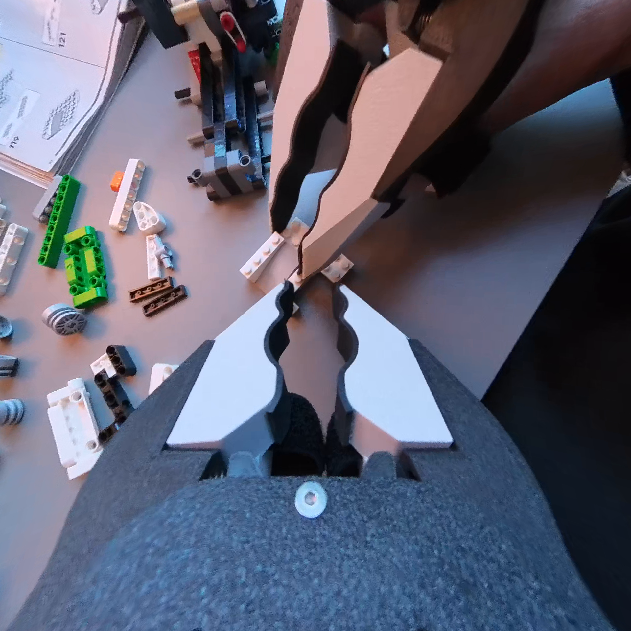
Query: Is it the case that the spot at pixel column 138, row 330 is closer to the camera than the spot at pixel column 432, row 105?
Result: no
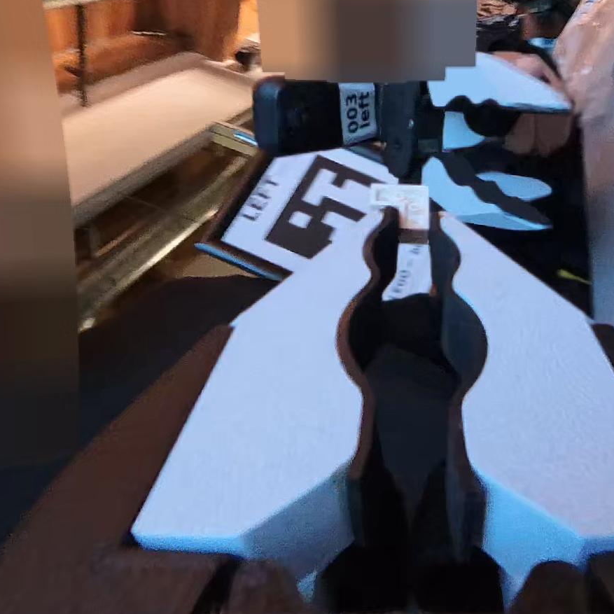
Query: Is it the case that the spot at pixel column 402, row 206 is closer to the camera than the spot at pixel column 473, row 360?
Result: no
